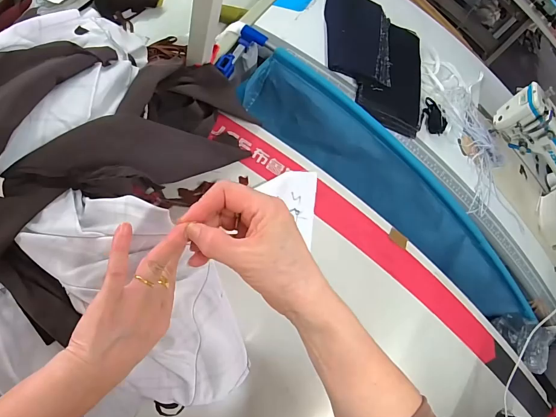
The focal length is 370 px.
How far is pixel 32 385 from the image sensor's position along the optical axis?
8.08 inches

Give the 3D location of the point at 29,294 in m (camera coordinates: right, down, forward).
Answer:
(-0.240, 0.081, 0.298)

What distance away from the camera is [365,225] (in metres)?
0.62

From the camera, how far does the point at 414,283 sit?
2.058 ft

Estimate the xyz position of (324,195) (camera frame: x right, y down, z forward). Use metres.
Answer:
(0.078, -0.023, 0.614)

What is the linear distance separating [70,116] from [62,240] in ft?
0.50

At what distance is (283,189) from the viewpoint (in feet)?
1.94

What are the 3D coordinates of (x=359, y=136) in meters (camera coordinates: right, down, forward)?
(0.178, -0.154, 0.772)

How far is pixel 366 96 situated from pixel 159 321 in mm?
601

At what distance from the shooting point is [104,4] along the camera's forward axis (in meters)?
0.71

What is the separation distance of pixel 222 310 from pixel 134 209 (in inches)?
5.71

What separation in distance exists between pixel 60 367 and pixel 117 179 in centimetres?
21.8

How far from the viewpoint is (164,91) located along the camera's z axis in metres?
0.51

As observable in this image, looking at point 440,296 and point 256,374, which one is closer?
point 256,374

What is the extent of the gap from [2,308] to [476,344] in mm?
795

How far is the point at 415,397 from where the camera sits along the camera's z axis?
0.27 metres

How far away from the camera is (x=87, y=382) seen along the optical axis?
0.768 feet

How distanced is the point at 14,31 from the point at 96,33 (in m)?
0.18

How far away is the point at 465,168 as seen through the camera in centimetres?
78.2
